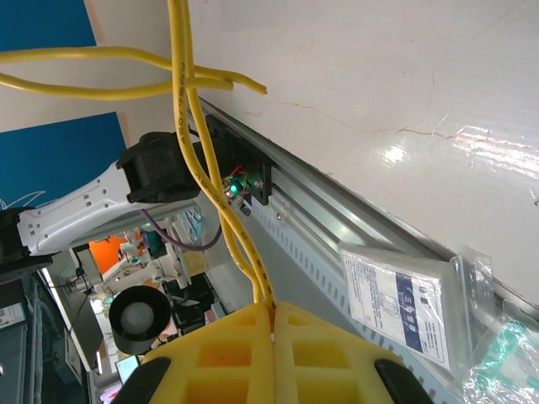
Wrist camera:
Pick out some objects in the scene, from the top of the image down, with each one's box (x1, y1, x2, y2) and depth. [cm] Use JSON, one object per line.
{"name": "white plastic-wrapped package", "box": [339, 243, 473, 374], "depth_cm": 21.4}
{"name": "black round lamp", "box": [109, 286, 171, 354], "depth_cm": 72.6}
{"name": "clear plastic bag", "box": [453, 304, 539, 404], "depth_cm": 19.3}

